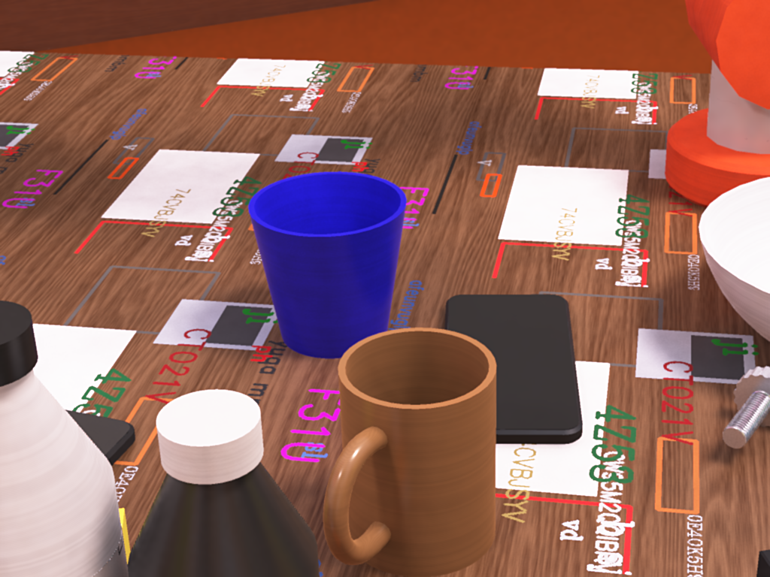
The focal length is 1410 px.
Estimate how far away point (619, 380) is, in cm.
73.1
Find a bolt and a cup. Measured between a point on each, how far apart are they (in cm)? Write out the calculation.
Bolt: pixel (749, 407), depth ≈ 66.8 cm
Cup: pixel (330, 270), depth ≈ 72.5 cm
Gap across the image ≈ 21.1 cm
Depth gap = 72.5 − 66.8 = 5.7 cm
Distance = √(gap across the image² + depth gap²) = √(21.1² + 5.7²) = 21.9 cm
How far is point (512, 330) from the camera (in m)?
0.77
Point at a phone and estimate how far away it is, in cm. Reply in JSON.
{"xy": [525, 363], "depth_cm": 73.4}
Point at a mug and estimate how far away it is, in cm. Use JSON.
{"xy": [414, 454], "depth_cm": 56.8}
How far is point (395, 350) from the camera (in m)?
0.62
